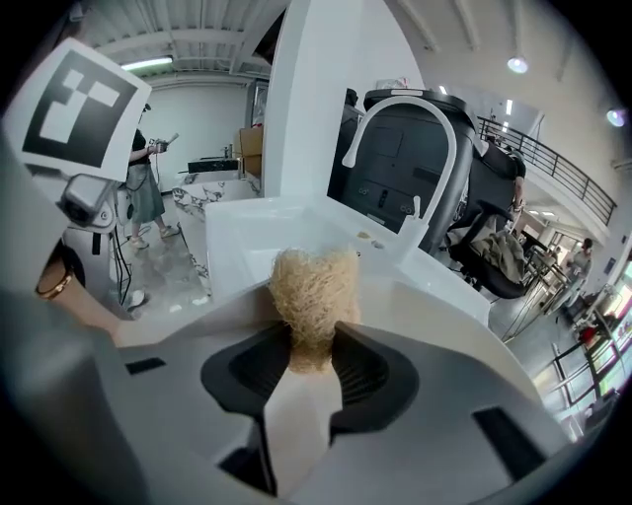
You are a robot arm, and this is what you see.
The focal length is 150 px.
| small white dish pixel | not in this picture |
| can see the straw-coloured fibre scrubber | true |
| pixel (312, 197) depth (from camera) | 64 centimeters |
